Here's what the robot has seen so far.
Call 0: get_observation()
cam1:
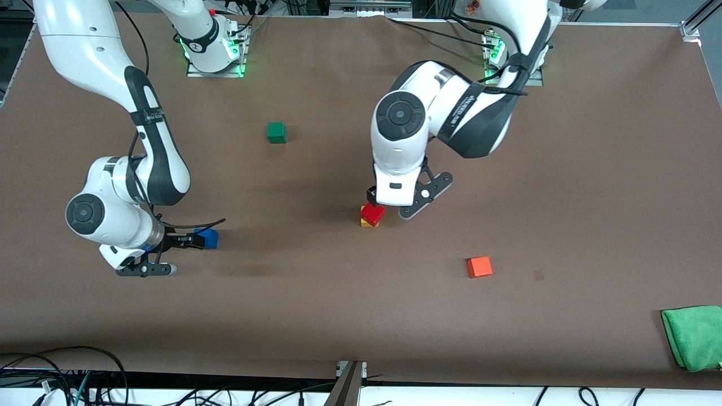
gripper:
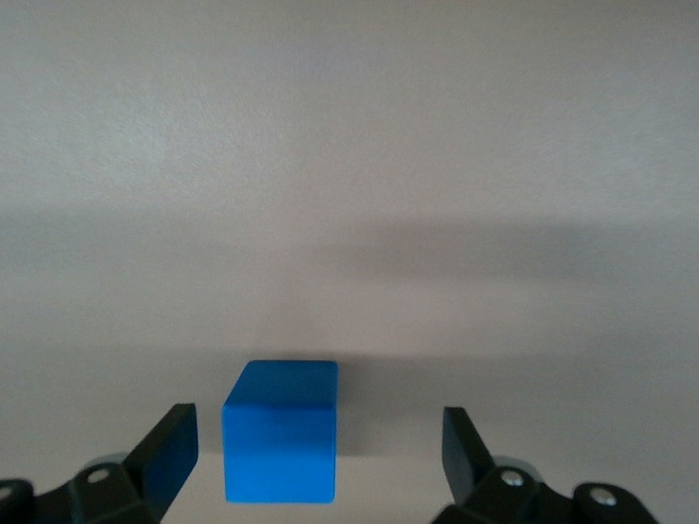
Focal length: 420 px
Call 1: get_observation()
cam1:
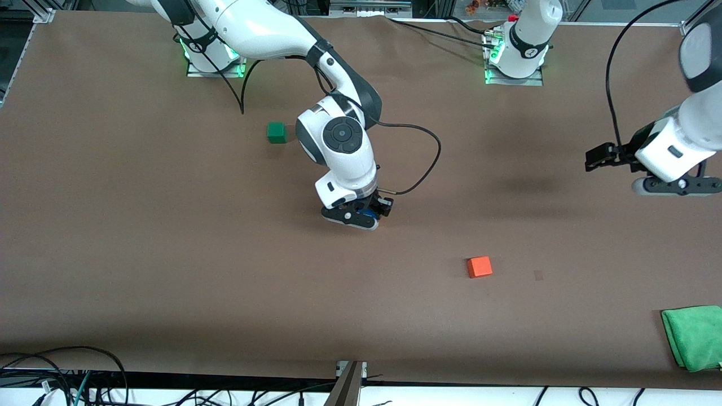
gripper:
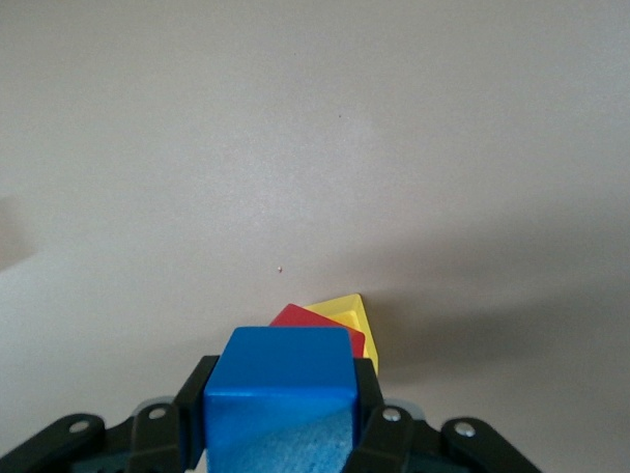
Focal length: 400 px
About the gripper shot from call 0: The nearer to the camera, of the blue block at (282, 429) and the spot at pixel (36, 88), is the blue block at (282, 429).
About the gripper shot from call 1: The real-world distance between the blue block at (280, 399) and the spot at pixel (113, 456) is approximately 4.9 centimeters.
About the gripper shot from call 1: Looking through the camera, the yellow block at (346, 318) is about 25.0 centimeters away.
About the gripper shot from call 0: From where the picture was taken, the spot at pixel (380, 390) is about 22.9 centimeters away.
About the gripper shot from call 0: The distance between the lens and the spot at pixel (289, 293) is 22.0 centimeters.
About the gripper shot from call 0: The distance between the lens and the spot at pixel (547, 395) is 22.8 centimeters.
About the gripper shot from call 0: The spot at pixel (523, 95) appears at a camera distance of 20.3 centimeters.
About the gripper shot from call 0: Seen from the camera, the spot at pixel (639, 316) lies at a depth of 22.0 centimeters.
